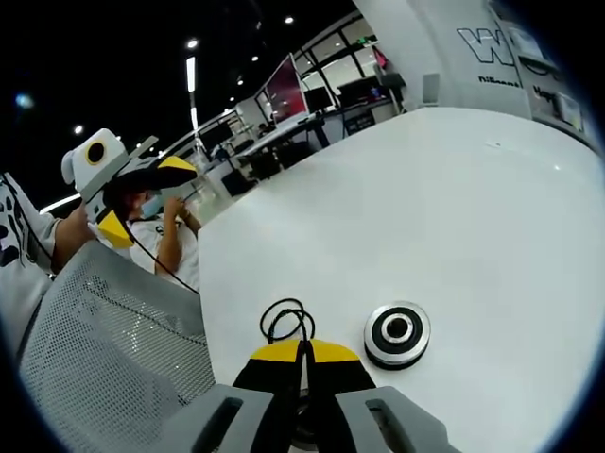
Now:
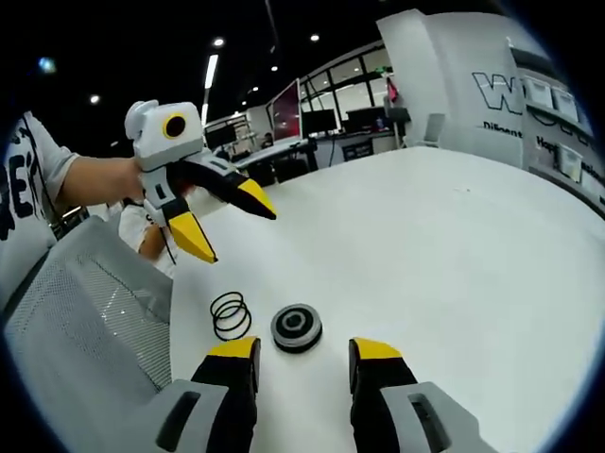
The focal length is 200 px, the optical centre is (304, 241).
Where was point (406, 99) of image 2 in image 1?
[396, 64]
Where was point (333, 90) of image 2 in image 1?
[318, 68]
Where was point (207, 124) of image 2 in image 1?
[199, 127]
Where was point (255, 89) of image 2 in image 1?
[240, 83]
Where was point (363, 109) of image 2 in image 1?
[354, 82]
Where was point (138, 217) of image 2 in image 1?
[148, 231]
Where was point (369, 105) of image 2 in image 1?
[359, 76]
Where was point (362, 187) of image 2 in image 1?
[390, 152]
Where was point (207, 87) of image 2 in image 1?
[191, 90]
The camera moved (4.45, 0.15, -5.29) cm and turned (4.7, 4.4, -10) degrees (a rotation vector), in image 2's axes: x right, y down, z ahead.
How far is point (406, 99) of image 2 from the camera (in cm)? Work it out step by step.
Same point in image 1: (396, 64)
Lens distortion: too large to triangulate
Depth by eye ≈ 167.8 cm
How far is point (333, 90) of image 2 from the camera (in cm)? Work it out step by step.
Same point in image 1: (318, 68)
Lens distortion: too large to triangulate
Depth by eye ≈ 326.7 cm
